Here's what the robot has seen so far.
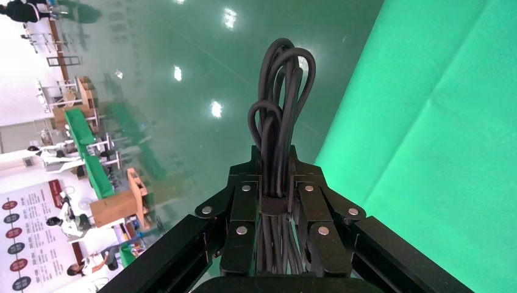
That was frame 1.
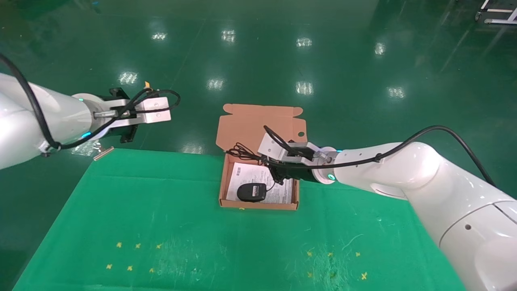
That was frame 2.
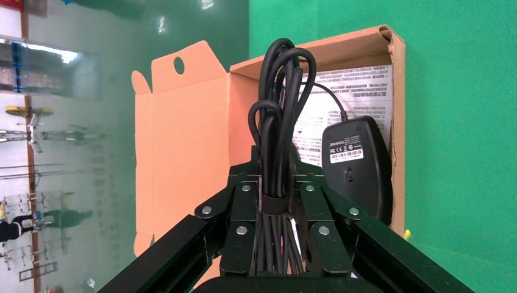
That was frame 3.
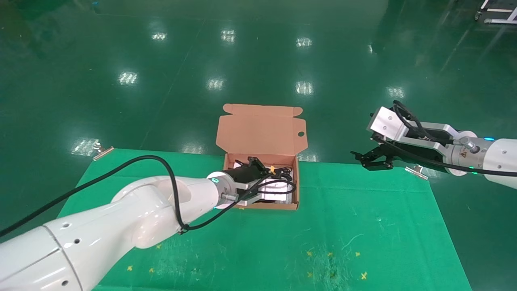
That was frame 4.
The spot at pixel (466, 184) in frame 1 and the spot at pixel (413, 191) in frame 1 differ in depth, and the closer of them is the spot at pixel (466, 184) in frame 1.
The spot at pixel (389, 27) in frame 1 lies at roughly 13.2 inches from the camera.
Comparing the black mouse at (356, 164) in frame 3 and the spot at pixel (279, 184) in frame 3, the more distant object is the black mouse at (356, 164) in frame 3.
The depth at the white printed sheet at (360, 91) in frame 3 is 9.6 inches.
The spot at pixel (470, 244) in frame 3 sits 8.3 inches from the camera.
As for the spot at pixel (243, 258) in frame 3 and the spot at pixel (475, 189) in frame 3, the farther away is the spot at pixel (475, 189) in frame 3.
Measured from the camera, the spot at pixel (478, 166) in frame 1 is 12.3 inches away.
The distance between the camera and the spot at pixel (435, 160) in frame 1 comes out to 13.6 inches.
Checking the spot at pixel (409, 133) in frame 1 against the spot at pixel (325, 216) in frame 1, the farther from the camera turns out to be the spot at pixel (409, 133) in frame 1.
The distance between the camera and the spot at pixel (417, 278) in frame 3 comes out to 3.1 inches.
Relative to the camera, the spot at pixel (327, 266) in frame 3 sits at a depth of 3.1 inches.
